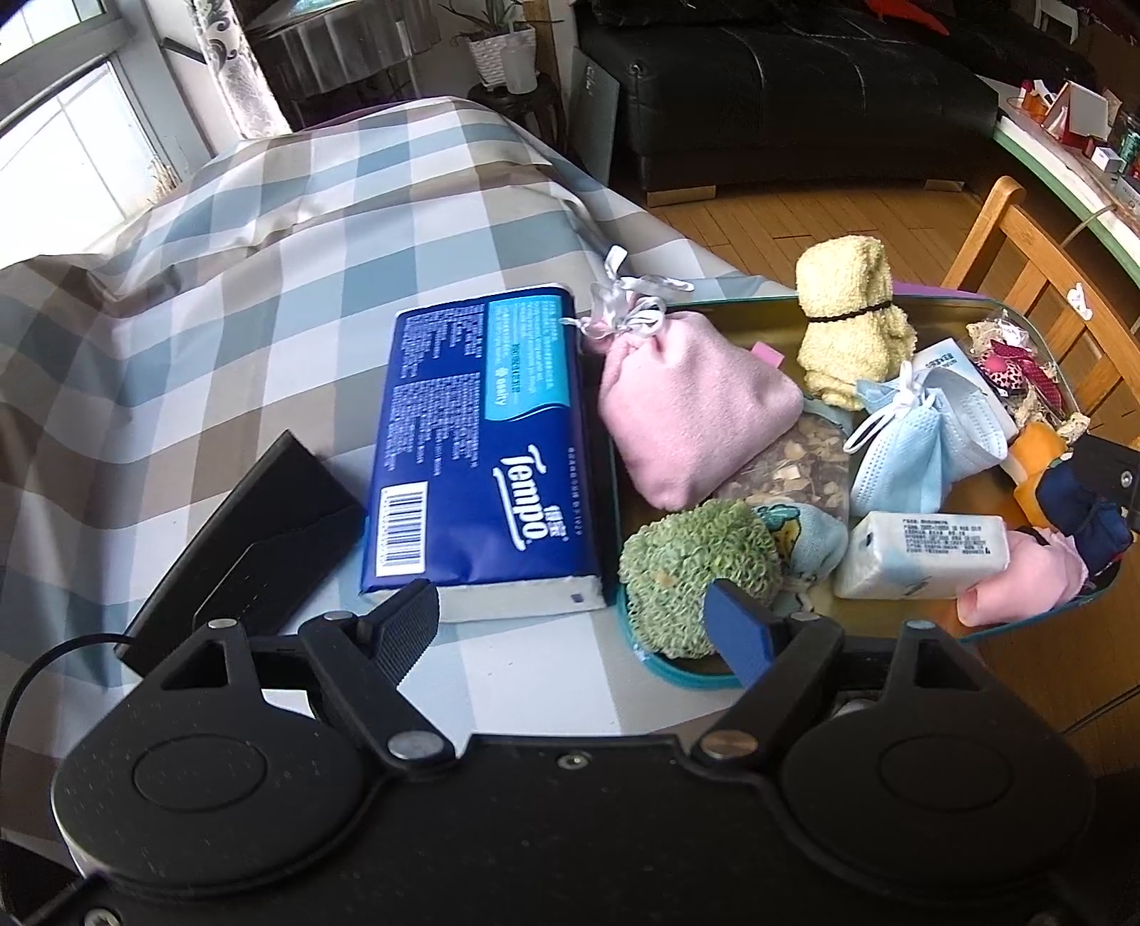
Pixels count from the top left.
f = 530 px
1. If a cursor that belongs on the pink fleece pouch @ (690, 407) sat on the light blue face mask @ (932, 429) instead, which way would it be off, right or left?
right
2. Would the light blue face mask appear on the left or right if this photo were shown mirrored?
left
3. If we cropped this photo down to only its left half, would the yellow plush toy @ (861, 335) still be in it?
no
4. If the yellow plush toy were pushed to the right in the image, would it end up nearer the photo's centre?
no
